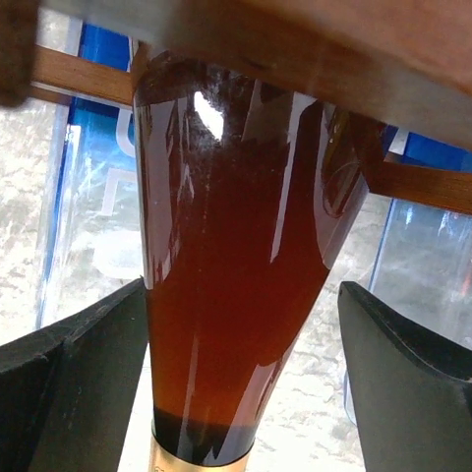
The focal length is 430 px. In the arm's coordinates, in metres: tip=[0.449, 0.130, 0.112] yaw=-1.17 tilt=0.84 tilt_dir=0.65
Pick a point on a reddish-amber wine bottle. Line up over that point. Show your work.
Reddish-amber wine bottle: at (251, 149)
Going straight down, the gripper lands at: (244, 287)
Offset right in the image ≈ 0.023 m
Offset up in the image ≈ 0.038 m
Image right, in the arm's axes = (cos(yaw), sin(yaw)) = (cos(-1.17), sin(-1.17)) = (0.390, -0.921)
Image up, in the arm's axes = (-sin(yaw), cos(yaw)) = (0.921, 0.390)
Move = offset right × image right + offset up × image up = 0.023 × (0.390, -0.921) + 0.038 × (0.921, 0.390) = (0.044, -0.006) m
Goal = tip + move = (0.449, 0.130) + (0.044, -0.006) = (0.493, 0.124) m
Distance to move = √(0.044² + (-0.006)²) = 0.044 m
Lined up before the move (within 0.02 m)? 0.044 ≥ 0.02, so no
